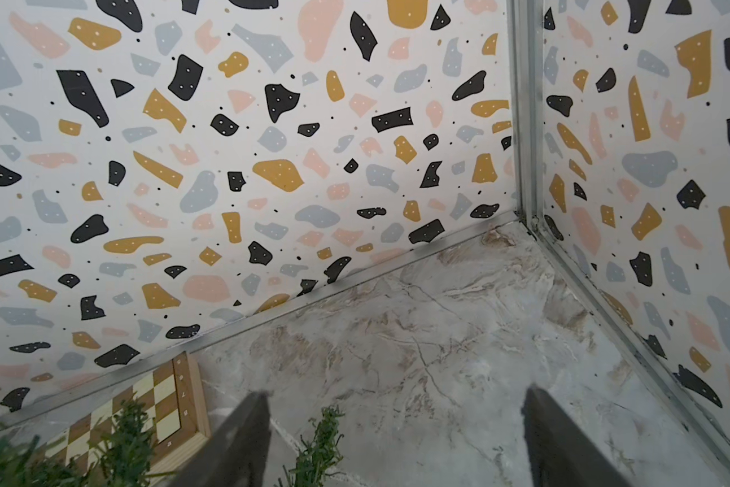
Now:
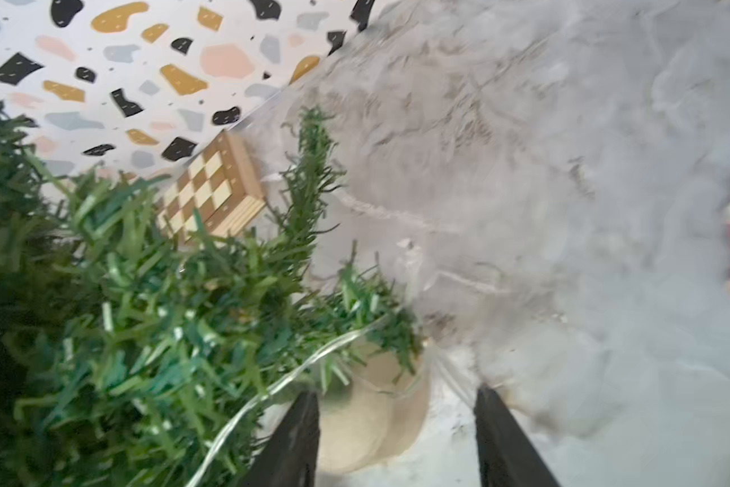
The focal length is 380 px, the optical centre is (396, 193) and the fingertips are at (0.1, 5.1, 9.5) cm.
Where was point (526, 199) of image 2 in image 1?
[461, 480]
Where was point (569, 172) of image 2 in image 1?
[494, 459]
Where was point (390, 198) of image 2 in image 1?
[344, 458]
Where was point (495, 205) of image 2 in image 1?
[436, 482]
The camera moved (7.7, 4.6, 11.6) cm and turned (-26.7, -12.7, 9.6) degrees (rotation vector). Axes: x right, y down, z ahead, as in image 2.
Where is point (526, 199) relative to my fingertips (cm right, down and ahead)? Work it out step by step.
Match in image 1: (461, 480)
Lens distortion: small, but non-square pixels can throw off triangulation
Depth ≈ 29.1 cm
Right of the camera = (x - centre x) · depth / focal length = (526 - 396) · 29.1 / 380 = 10.0 cm
Down from the camera = (y - centre y) · depth / focal length = (199 - 193) · 29.1 / 380 = 0.5 cm
Offset = (right, down, depth) - fingertips = (10.0, 0.5, 29.1) - (0.1, 5.1, 9.5) = (9.9, -4.6, 19.6) cm
Would the fingertips close on that exact spot? no
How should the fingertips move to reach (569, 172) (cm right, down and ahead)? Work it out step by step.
Match in image 1: (494, 459)
Lens distortion: small, but non-square pixels can throw off triangulation
Depth ≈ 28.2 cm
Right of the camera = (x - centre x) · depth / focal length = (569 - 396) · 28.2 / 380 = 12.8 cm
Down from the camera = (y - centre y) · depth / focal length = (172 - 193) · 28.2 / 380 = -1.6 cm
Offset = (right, down, depth) - fingertips = (12.8, -1.6, 28.2) - (0.1, 5.1, 9.5) = (12.7, -6.7, 18.7) cm
Would the fingertips close on that exact spot? no
